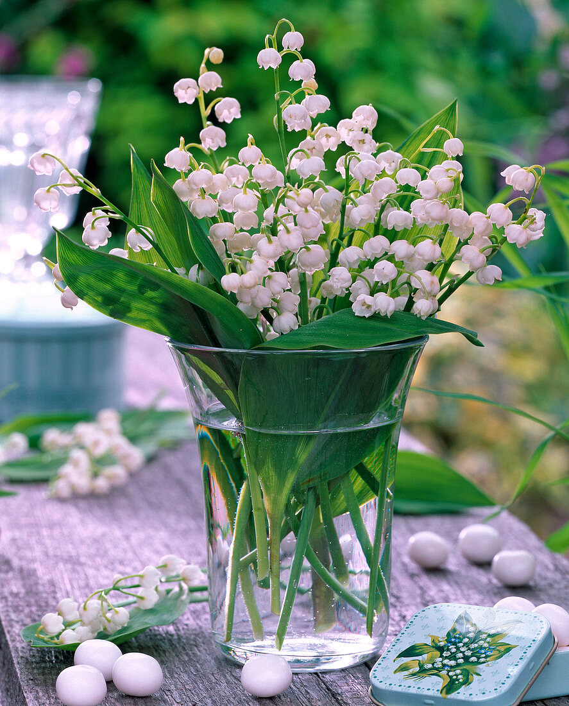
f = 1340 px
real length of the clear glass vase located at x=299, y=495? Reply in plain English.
I'd say 11.5 centimeters.
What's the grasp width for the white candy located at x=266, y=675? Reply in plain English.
It's about 1.5 centimeters across.
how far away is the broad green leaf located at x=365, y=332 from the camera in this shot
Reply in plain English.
Its depth is about 44.4 centimeters.
